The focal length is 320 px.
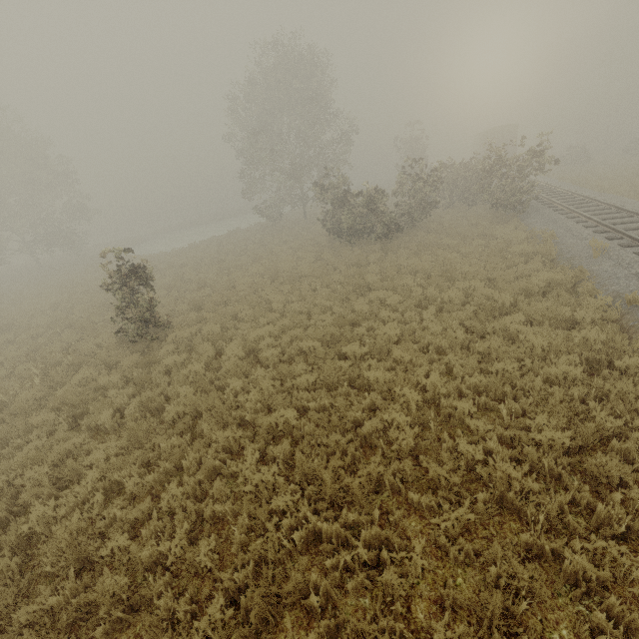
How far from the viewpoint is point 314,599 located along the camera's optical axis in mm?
3785

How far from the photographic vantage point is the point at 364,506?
15.5 feet

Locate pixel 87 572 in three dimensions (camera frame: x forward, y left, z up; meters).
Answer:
(4.86, 3.53, -3.85)

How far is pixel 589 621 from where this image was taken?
3412 mm

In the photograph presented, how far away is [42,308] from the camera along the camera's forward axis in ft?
62.3

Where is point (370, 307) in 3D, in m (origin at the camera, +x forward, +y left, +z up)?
(11.04, -1.78, 0.43)

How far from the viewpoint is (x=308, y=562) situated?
174 inches

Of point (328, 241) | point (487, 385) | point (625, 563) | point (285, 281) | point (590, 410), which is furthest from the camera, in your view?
point (328, 241)

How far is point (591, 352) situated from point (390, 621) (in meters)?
6.63

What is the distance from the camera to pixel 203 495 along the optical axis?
5.72 meters

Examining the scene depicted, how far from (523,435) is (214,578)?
16.9 ft

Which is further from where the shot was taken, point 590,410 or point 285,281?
point 285,281

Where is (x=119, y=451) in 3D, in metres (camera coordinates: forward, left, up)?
(6.61, 4.14, -2.74)

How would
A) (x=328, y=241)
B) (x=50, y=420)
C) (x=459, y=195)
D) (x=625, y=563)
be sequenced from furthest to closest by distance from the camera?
(x=459, y=195) → (x=328, y=241) → (x=50, y=420) → (x=625, y=563)

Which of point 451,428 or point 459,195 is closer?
point 451,428

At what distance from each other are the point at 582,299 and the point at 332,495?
870 centimetres

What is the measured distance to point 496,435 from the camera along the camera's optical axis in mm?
5559

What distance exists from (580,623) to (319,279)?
492 inches

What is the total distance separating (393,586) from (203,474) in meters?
3.57

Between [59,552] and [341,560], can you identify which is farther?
[59,552]

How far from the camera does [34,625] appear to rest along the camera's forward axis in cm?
430
